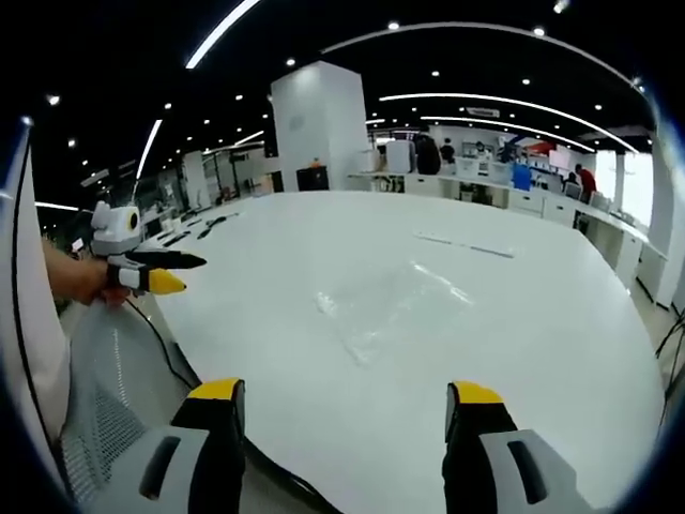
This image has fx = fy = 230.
The front-to-back separation from pixel (453, 364) back to pixel (386, 155) is 215.8 centimetres.
The range from the camera to pixel (419, 199) is 100.7 centimetres.
The image puts pixel (234, 356) at a depth of 27.2 centimetres.
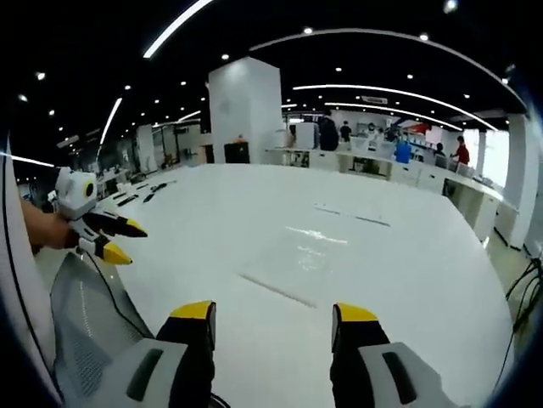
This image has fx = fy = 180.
The front-to-back separation from pixel (128, 134) back to pixel (178, 142) is 136.6 centimetres.
The range from the camera to pixel (295, 167) is 120.7 centimetres.
The image puts pixel (362, 118) at a depth of 495.7 centimetres.
